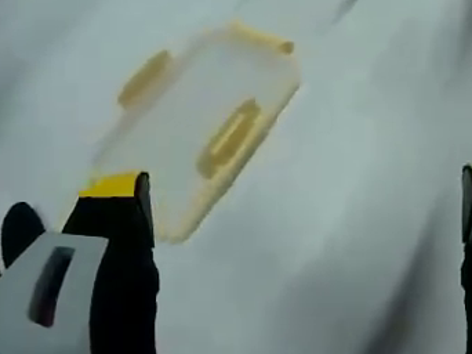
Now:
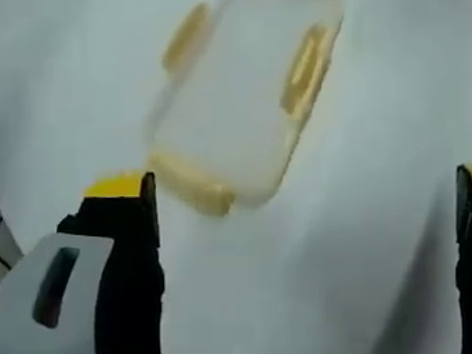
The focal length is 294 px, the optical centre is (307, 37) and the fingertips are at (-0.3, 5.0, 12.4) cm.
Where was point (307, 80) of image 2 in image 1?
[233, 149]
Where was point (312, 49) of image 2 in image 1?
[242, 123]
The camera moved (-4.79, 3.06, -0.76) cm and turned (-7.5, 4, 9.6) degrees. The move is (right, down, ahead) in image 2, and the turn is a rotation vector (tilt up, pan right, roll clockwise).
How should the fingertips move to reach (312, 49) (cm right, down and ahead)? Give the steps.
Same point in image 1: (242, 123)
Lens distortion: small
With the camera's turn undone = (242, 123) rotated by (7.5, -4, -9.6) degrees = (235, 95)
Shift in x = 235 − 312 = -77 px
Pixels from centre = 235 − 307 = -72 px
Depth = (focal length × move right − pixels from centre × move ahead) ÷ shift = (294 × (-4.79) − (-72) × (-0.76)) ÷ (-77) = (-1408.26 − 54.72) ÷ (-77) = -1462.98 ÷ (-77) = 19.0 cm
Right of the camera = (x − centre x) × depth ÷ focal length = (312 − 307) × 19.0 ÷ 294 = 0.3 cm
Down from the camera = (y − centre y) × depth ÷ focal length = (49 − 37) × 19.0 ÷ 294 = 0.8 cm
From the fingertips = (right, down, depth) − fingertips = (0.3, 0.8, 19.0) − (-0.3, 5.0, 12.4) = (0.6, -4.2, 6.6) cm
Would the fingertips close on that exact spot? no
